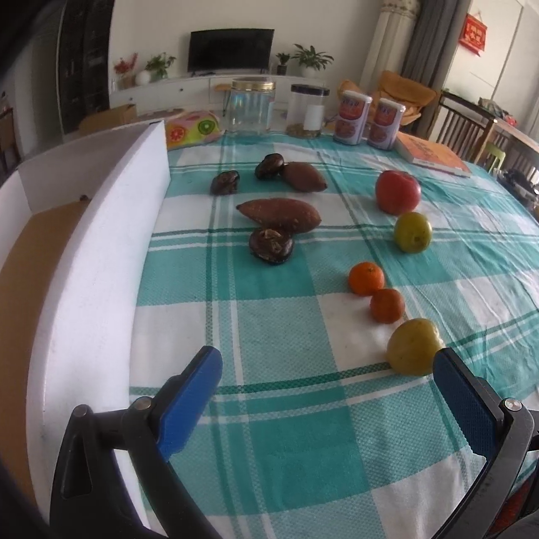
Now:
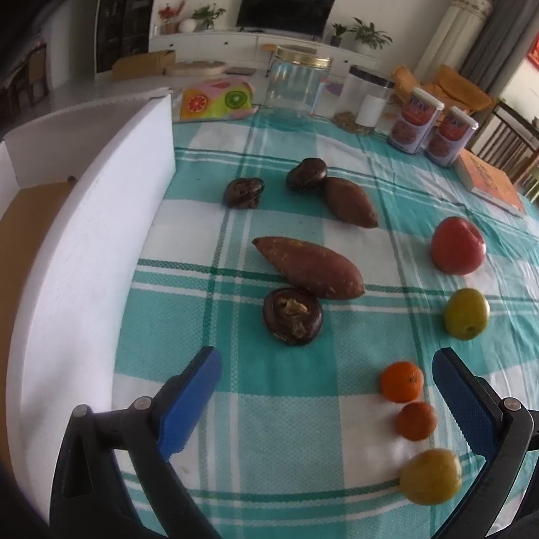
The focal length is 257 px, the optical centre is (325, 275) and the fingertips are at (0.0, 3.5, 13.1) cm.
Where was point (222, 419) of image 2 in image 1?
[224, 321]
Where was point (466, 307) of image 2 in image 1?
[409, 224]
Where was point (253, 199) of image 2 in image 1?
[232, 185]
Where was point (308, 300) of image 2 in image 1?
[281, 231]
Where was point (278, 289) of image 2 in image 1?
[258, 229]
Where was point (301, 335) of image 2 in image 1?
[278, 251]
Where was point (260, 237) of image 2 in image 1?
[241, 204]
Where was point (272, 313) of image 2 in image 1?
[256, 241]
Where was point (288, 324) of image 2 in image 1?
[268, 245]
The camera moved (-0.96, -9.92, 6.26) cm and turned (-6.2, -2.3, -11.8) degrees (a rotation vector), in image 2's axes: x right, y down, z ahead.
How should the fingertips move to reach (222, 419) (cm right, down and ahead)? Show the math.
Match in image 1: (224, 321)
Lens distortion: too large to triangulate
Depth by eye: about 14.5 cm
Right of the camera: about -7.0 cm
Down from the camera: about 9.8 cm
Offset = (right, down, depth) - fingertips = (-7.0, 9.8, 14.5) - (0.0, 3.5, 13.1) = (-7.0, 6.3, 1.4) cm
Between the fingers? no
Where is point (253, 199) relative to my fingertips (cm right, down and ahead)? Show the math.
Match in image 1: (232, 185)
Lens distortion: too large to triangulate
Depth by eye: about 23.6 cm
Right of the camera: about -7.0 cm
Down from the camera: about -7.3 cm
Offset = (right, down, depth) - fingertips = (-7.0, -7.3, 23.6) - (0.0, 3.5, 13.1) = (-7.0, -10.8, 10.5) cm
Between the fingers? no
